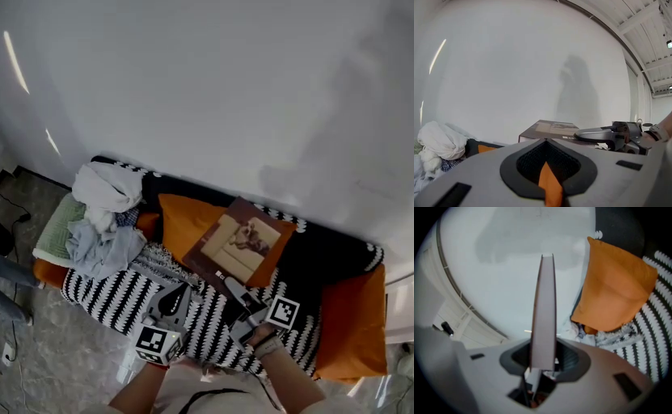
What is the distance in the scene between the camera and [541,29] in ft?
1.966

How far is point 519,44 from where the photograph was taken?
0.538 meters

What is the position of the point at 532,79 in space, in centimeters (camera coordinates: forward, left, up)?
(54.7, 7.5, 17.2)

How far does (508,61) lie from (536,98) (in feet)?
1.107

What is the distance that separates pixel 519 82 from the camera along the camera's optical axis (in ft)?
1.719

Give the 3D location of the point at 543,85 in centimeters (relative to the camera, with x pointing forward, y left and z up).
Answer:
(56.3, -0.3, 13.3)

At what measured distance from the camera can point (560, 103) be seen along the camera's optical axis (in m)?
0.586

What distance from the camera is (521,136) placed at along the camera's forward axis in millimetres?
150

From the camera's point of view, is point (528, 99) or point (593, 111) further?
point (593, 111)

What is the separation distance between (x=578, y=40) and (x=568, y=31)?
154mm

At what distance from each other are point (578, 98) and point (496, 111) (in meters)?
0.620

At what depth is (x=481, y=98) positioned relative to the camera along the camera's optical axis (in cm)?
45.7

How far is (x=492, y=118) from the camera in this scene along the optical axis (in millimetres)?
468

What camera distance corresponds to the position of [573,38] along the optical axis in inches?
26.78

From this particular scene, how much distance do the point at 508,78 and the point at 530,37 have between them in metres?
0.425

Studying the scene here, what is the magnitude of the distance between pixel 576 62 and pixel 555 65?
0.229m

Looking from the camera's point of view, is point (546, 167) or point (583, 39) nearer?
point (546, 167)

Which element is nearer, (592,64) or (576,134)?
(576,134)

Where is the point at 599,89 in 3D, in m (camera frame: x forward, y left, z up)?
(0.700, -0.574, 0.137)

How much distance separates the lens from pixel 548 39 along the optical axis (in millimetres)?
606

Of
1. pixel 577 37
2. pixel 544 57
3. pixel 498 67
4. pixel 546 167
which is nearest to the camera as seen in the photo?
pixel 546 167

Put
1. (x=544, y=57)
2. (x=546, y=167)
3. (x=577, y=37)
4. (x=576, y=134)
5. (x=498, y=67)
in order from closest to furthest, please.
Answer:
1. (x=576, y=134)
2. (x=546, y=167)
3. (x=498, y=67)
4. (x=544, y=57)
5. (x=577, y=37)

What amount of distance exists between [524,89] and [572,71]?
16.91 inches
